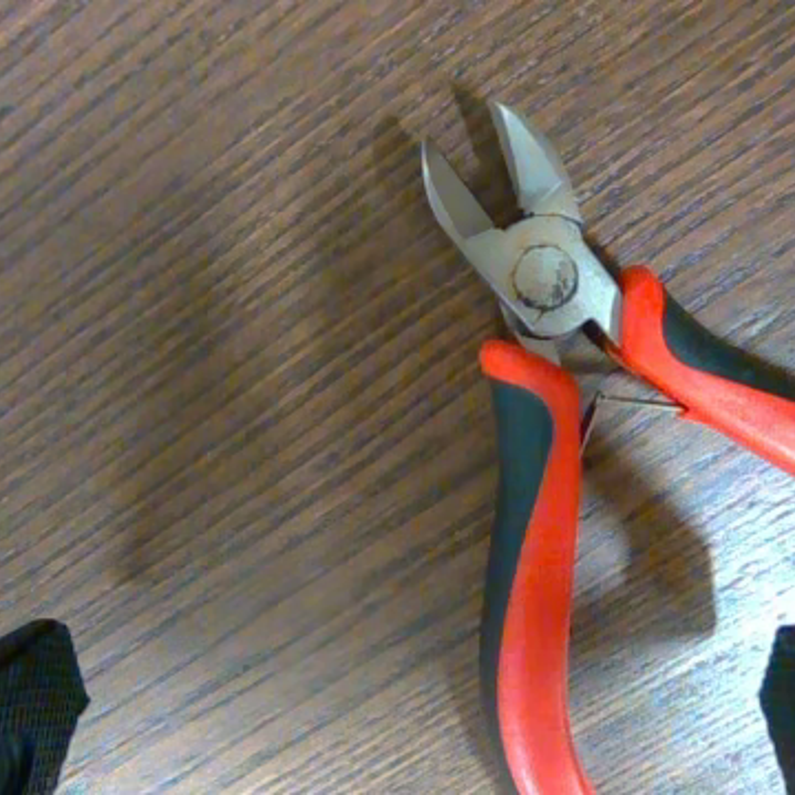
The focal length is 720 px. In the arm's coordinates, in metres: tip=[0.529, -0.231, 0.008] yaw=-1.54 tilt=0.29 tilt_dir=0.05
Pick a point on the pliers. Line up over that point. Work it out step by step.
Pliers: pixel (535, 261)
Where the gripper would land: (412, 615)
Offset right in the picture ≈ 0.015 m
Offset up in the picture ≈ 0.053 m
Picture right, in the arm's axes = (cos(yaw), sin(yaw)) = (cos(-1.54), sin(-1.54)) = (0.031, -1.000)
Picture up, in the arm's axes = (-sin(yaw), cos(yaw)) = (1.000, 0.031)
Move = offset right * picture right + offset up * picture up = 0.015 * (0.031, -1.000) + 0.053 * (1.000, 0.031) = (0.053, -0.013) m
Target = tip + move = (0.529, -0.231) + (0.053, -0.013) = (0.582, -0.244) m
Length of the move = sqrt(0.053^2 + (-0.013)^2) = 0.055 m
Lined up to begin with (within 0.02 m)? 0.055 >= 0.02, so no
